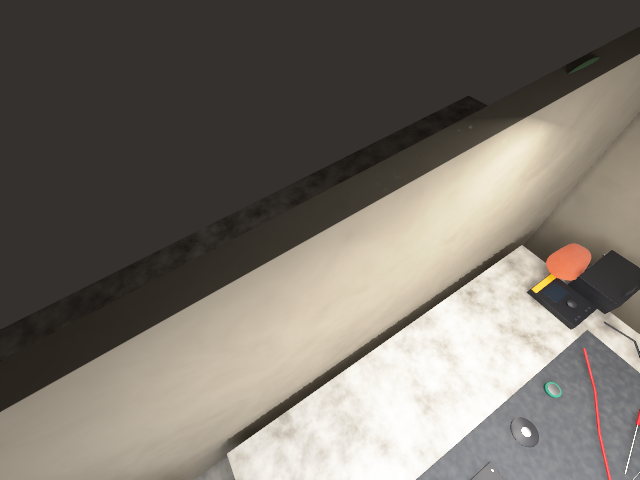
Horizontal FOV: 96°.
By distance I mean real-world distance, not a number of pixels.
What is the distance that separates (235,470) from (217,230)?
3.10m

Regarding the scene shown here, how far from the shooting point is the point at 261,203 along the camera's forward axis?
15.336 feet

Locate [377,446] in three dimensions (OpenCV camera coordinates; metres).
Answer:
(0.426, 1.531, 2.142)

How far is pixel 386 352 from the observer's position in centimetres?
250.8

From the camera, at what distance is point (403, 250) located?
154.1cm

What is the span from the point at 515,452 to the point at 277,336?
199.4 cm

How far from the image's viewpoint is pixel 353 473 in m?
2.07

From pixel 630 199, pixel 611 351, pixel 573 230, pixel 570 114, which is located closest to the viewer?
pixel 570 114

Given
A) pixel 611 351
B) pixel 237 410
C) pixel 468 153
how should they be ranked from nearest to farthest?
pixel 468 153
pixel 237 410
pixel 611 351

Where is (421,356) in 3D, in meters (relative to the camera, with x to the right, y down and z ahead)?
(0.865, 0.993, 2.462)

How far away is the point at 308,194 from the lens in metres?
4.69

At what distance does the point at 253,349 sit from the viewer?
1.37 metres

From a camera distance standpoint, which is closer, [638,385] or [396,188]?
[396,188]

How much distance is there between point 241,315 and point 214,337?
13.4cm

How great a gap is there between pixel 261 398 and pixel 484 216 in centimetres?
197.6

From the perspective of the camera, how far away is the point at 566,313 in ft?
8.14

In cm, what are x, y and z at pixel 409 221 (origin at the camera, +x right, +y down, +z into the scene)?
(41.1, -8.5, 132.7)

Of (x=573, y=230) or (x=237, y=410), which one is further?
(x=573, y=230)

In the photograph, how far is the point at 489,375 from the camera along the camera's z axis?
233.3cm

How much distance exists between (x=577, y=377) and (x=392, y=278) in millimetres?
1851

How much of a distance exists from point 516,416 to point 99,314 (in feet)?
8.93

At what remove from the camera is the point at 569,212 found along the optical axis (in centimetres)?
302.9

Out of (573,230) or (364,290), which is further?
(573,230)
